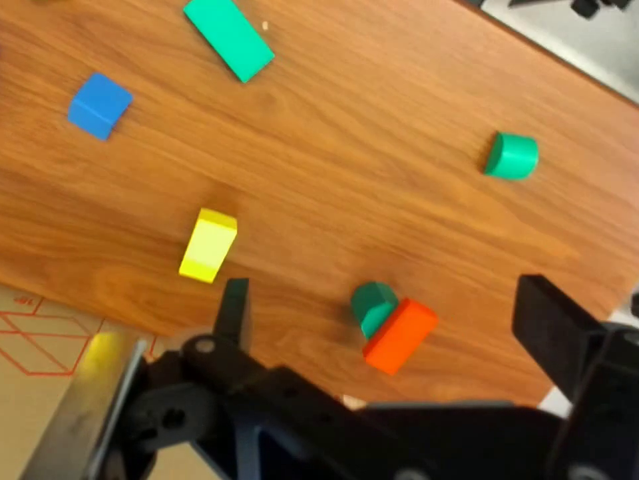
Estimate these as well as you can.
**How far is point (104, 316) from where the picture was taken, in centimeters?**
Approximately 39.7 centimeters.

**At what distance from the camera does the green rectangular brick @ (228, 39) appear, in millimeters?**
Approximately 317 millimeters.

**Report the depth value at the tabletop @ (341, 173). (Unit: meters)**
Approximately 0.375 meters.

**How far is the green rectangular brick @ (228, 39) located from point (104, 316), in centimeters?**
Approximately 24.1 centimeters.

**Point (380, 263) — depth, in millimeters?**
Approximately 410 millimeters.

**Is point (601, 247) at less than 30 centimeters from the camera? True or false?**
False.

